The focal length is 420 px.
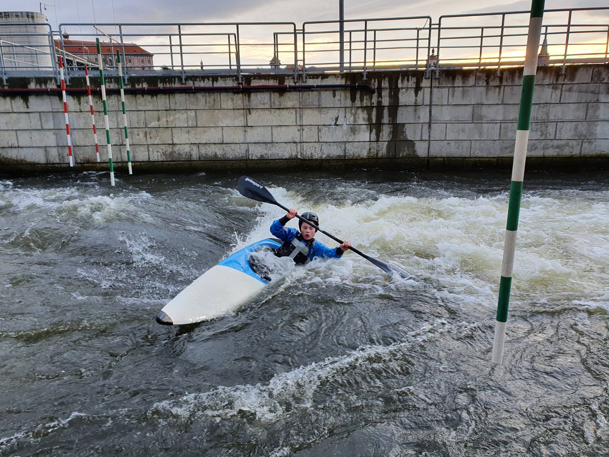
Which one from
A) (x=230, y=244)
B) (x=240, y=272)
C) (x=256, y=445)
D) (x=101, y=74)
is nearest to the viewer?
(x=256, y=445)

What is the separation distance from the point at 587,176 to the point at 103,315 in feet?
34.3

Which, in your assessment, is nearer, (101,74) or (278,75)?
(101,74)

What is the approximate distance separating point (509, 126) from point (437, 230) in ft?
18.4

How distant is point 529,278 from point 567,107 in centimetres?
741

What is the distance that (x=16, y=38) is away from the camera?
1327 centimetres

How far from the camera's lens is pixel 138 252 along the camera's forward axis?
5207 millimetres

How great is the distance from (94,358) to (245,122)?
7.93 metres

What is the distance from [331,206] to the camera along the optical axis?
7490mm

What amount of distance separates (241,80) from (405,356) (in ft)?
27.8

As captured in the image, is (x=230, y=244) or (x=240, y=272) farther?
(x=230, y=244)

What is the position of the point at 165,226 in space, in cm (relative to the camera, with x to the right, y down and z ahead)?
(-205, -3, 618)

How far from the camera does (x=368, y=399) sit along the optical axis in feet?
8.71

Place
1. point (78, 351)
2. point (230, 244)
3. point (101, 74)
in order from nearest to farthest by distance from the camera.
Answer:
point (78, 351), point (230, 244), point (101, 74)

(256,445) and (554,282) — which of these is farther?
(554,282)

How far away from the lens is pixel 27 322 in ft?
11.6

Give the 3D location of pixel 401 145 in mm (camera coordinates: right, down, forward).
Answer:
(2389, -2059, 10339)

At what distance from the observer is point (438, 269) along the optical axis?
482cm

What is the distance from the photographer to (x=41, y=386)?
2.76 m

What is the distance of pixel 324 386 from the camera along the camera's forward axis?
9.14 feet

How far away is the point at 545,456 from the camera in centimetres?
221

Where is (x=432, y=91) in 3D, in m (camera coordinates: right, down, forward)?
(3.05, -3.27, 9.97)

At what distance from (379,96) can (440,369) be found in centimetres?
830
